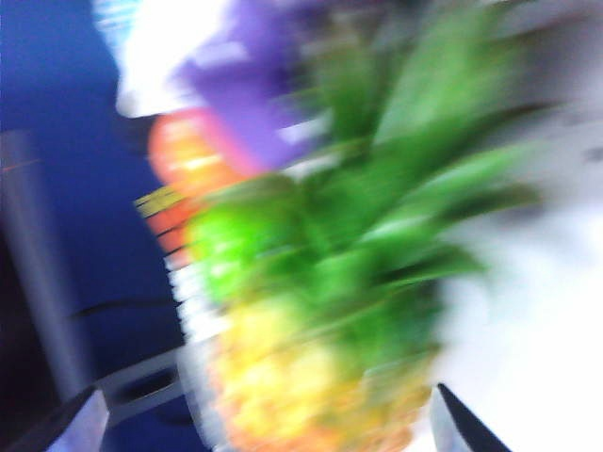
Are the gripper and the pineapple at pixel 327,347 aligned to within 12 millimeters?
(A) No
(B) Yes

A

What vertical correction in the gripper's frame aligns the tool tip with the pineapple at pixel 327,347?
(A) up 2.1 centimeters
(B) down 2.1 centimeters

B

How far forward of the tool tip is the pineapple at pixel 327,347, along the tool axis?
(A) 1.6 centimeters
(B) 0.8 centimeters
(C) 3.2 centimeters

C

